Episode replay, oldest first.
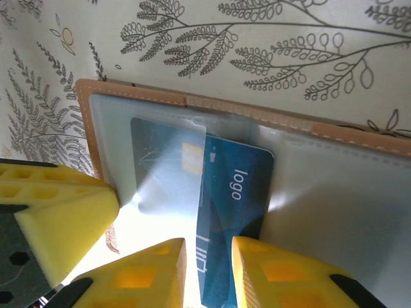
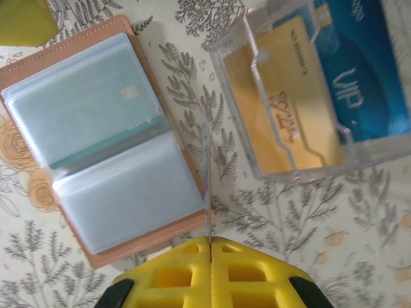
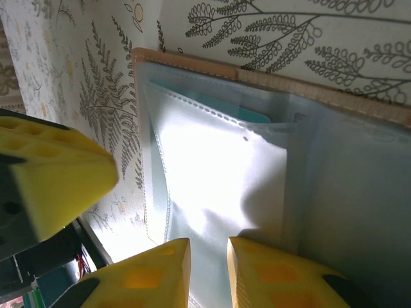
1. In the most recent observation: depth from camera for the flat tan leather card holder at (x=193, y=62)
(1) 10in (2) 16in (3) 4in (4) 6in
3
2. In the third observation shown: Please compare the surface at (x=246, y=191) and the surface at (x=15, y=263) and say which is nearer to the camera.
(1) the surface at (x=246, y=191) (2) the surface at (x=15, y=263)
1
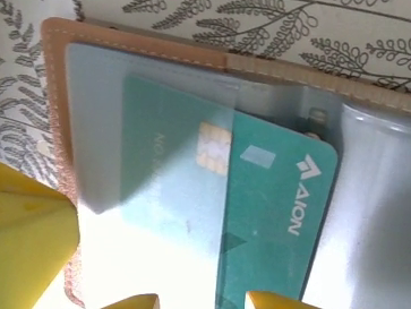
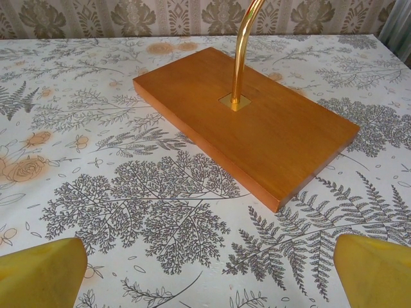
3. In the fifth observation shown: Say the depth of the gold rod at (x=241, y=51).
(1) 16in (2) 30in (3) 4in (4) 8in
4
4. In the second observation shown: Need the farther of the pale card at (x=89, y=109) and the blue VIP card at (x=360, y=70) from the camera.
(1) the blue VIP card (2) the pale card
2
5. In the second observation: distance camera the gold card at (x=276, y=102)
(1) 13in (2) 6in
2
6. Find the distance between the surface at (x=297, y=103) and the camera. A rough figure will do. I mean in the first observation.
3in
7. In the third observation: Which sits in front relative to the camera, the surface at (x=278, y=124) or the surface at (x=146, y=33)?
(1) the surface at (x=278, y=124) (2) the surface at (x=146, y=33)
1
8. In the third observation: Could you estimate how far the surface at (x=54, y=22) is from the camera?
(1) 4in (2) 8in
2
